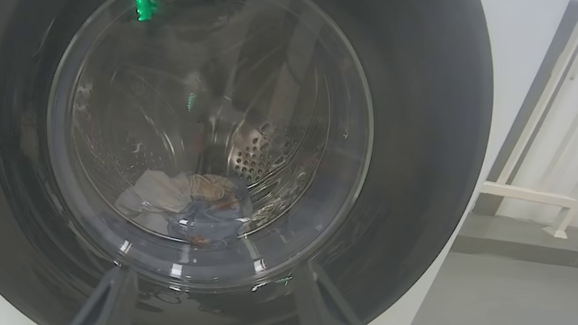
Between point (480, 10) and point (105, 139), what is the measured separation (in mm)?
331

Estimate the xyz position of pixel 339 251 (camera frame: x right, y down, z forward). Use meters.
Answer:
(0.051, 0.091, 0.412)

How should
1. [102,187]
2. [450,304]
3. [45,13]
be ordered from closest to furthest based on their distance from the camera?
[45,13] → [102,187] → [450,304]

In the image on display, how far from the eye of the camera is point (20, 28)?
0.270m

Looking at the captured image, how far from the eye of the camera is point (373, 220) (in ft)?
1.308

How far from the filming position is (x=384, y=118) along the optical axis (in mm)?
367

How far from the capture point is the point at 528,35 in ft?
1.348

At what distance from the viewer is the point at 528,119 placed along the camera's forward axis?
1.478m

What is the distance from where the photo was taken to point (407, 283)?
414 mm

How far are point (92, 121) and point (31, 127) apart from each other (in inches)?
2.13

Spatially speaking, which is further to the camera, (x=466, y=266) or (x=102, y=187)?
(x=466, y=266)

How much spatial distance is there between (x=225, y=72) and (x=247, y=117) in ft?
0.163

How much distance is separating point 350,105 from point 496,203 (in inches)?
56.27

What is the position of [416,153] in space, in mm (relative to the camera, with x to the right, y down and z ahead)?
(112, -7, 378)

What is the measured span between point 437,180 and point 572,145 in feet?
4.682

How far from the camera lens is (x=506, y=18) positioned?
40.0 centimetres

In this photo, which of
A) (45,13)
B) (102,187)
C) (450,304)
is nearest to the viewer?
(45,13)

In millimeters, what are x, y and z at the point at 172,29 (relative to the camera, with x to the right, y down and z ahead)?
(-98, -112, 336)

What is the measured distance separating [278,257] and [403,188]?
0.146 m

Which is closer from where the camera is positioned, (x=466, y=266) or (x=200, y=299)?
(x=200, y=299)

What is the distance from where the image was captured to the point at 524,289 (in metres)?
1.252

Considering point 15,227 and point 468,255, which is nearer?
point 15,227

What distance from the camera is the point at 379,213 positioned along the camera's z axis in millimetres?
396
